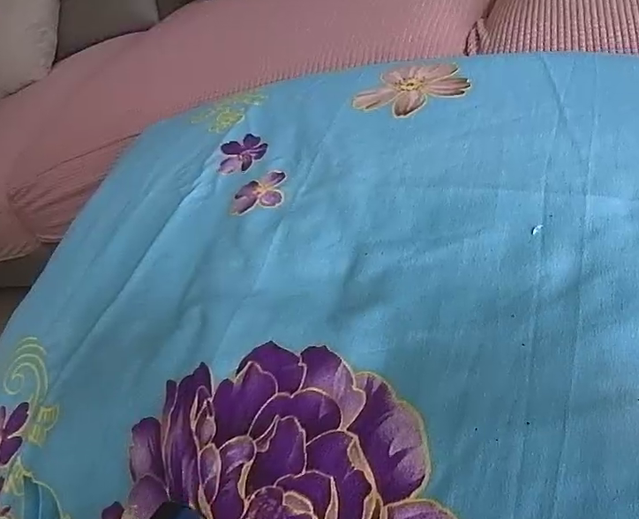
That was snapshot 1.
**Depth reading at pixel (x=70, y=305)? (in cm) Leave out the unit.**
35.4

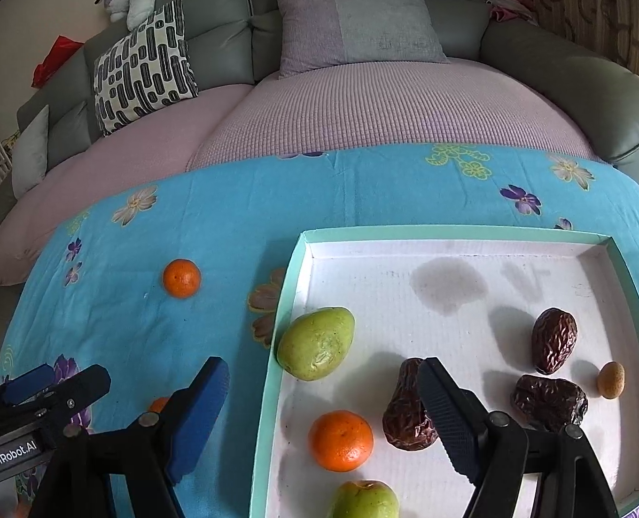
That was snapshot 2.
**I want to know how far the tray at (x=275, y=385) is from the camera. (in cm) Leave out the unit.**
15.7

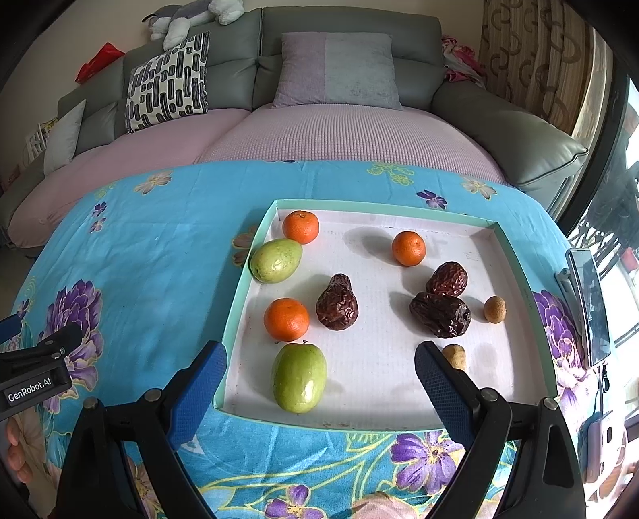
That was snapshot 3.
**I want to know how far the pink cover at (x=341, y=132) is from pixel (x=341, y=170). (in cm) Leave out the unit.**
17.3

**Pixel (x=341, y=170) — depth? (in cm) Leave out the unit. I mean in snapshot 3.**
37.5

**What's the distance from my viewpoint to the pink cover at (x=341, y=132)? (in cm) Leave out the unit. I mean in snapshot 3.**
48.3

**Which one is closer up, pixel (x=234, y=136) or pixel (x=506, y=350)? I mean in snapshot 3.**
pixel (x=506, y=350)

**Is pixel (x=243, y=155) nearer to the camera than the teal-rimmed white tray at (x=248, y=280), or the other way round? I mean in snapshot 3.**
teal-rimmed white tray at (x=248, y=280)

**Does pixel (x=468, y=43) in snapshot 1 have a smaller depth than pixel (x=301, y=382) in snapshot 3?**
No.

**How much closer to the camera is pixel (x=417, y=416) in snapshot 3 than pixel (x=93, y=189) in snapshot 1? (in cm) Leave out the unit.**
57.2

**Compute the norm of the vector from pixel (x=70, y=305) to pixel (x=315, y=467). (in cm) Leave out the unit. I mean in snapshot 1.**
23.4

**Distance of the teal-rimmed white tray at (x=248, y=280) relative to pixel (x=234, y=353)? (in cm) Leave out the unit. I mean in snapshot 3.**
6.5

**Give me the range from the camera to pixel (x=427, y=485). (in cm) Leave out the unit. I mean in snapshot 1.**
18.5

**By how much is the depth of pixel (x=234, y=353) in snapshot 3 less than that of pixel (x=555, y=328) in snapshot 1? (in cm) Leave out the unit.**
3.3

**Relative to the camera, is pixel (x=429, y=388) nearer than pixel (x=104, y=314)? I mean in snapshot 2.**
Yes.

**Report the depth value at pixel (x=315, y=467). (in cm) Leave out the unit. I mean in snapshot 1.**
20.7

